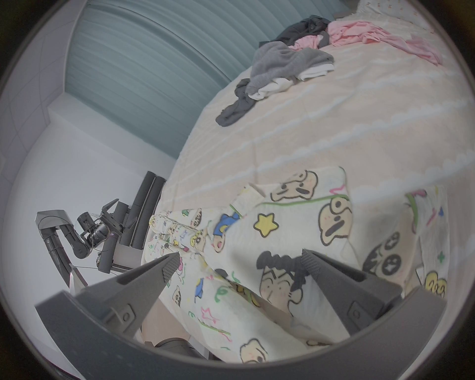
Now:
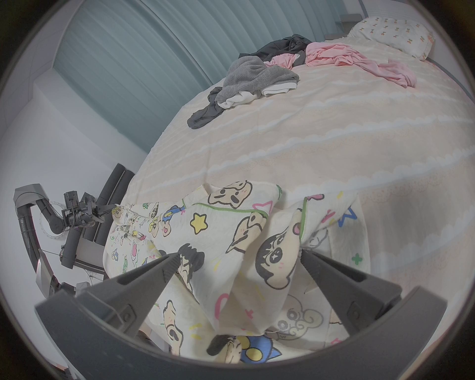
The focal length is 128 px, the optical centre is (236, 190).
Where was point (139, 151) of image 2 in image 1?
[167, 157]
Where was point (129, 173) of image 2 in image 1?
[160, 179]
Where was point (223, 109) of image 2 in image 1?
[255, 101]
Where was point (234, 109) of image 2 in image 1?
[269, 99]
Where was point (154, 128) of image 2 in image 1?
[179, 133]
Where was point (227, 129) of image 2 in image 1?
[269, 121]
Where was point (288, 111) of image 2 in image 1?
[339, 94]
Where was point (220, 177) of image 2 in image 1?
[277, 175]
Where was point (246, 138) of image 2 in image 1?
[298, 128]
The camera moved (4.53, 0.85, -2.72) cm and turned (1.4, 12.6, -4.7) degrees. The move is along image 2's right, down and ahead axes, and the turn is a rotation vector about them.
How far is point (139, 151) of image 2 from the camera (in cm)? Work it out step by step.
Same point in image 1: (167, 157)
Lens distortion: too large to triangulate
Estimated depth ~ 187.2 cm
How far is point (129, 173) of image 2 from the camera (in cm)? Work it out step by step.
Same point in image 1: (160, 179)
Lens distortion: too large to triangulate
Estimated depth ~ 167.5 cm
